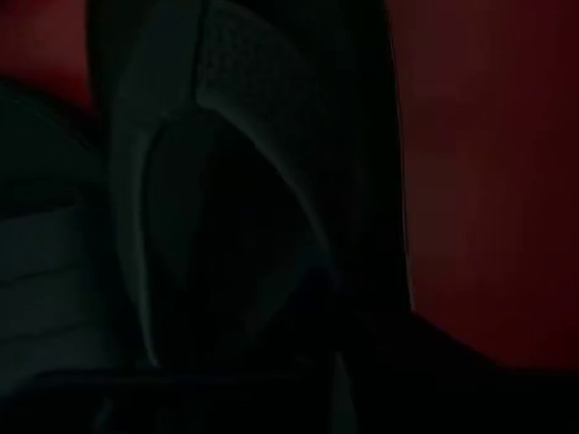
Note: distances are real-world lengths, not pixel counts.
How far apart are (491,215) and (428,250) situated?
0.030 meters

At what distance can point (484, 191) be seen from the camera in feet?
0.551

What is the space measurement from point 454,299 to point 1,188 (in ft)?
0.646

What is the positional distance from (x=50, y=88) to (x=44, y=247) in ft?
0.225

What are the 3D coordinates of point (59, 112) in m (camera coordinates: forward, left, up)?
(0.150, 0.084, 0.039)

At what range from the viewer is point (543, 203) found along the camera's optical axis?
167mm

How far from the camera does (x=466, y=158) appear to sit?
16.4cm

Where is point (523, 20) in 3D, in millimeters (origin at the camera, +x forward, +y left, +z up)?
(143, -84, 71)

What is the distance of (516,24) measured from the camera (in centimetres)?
14.4

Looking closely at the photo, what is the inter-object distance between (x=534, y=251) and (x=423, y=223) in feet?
0.165

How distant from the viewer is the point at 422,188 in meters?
0.170

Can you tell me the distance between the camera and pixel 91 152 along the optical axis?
14.8 centimetres

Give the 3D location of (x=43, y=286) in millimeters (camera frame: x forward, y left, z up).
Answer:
(146, 88, -25)

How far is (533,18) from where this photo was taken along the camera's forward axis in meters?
0.143

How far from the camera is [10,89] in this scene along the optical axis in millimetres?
147

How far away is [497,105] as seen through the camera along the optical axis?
0.508 ft

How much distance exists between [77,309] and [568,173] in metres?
0.198

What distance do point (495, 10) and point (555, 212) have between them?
0.085 metres
